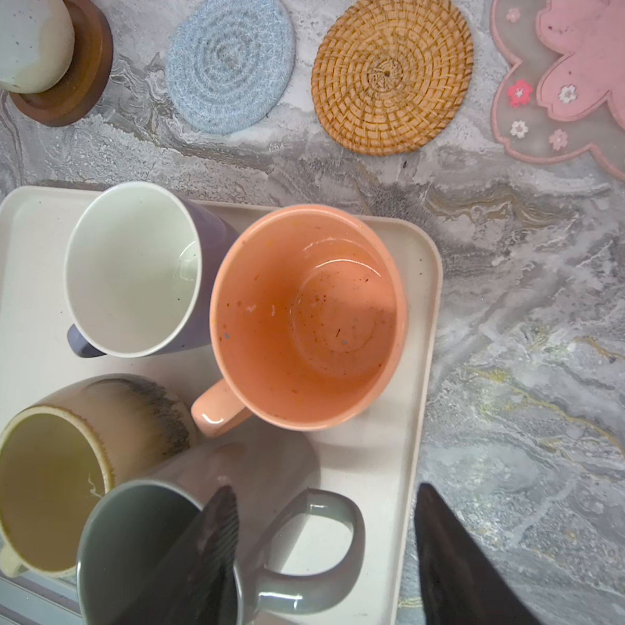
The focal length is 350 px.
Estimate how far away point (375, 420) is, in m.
0.234
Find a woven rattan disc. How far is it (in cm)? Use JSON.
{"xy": [395, 55], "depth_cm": 23.6}
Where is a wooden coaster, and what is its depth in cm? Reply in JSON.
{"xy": [65, 102], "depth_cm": 30.0}
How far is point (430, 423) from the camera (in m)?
0.227
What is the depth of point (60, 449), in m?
0.220
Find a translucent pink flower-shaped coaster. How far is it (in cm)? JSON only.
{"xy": [624, 76], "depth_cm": 20.5}
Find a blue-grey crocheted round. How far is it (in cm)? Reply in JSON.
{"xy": [232, 55], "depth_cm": 26.6}
